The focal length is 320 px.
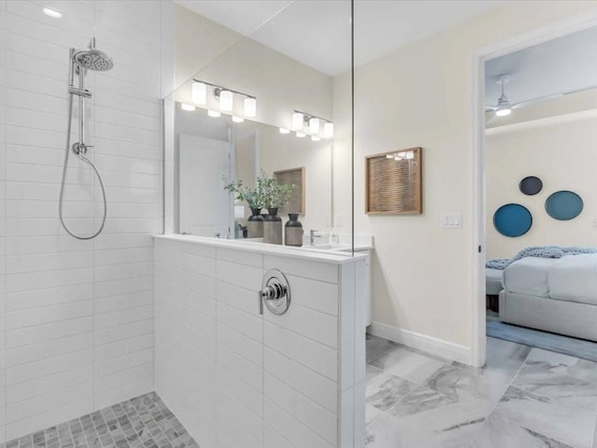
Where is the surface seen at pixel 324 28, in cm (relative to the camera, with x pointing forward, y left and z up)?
(137, -11, 84)

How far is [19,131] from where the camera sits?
1.73 metres

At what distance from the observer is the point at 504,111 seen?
3.90 m

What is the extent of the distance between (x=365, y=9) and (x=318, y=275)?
2.20m

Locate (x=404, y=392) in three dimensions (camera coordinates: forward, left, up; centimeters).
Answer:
(203, -68, -109)

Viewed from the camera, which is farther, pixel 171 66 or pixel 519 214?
pixel 519 214

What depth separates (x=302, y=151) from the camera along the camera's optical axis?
56.4 inches

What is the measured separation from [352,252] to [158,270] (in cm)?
152

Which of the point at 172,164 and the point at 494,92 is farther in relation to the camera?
the point at 494,92

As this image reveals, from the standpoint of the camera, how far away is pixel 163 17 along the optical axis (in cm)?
225

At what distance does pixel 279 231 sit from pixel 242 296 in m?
0.31

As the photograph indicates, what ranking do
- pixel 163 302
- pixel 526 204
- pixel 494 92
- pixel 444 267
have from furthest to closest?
1. pixel 526 204
2. pixel 494 92
3. pixel 444 267
4. pixel 163 302

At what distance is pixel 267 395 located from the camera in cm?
119

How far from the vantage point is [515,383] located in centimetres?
209

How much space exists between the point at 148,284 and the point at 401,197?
6.86 feet

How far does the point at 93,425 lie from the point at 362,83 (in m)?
2.75

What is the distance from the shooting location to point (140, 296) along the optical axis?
2120mm

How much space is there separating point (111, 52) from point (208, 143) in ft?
2.75

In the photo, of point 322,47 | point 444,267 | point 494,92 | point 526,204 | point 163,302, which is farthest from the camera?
point 526,204

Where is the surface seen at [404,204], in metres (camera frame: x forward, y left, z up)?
(2.74, -0.92, 0.17)

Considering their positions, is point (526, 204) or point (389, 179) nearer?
point (389, 179)

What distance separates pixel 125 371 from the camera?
2062 mm

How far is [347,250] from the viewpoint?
106 cm
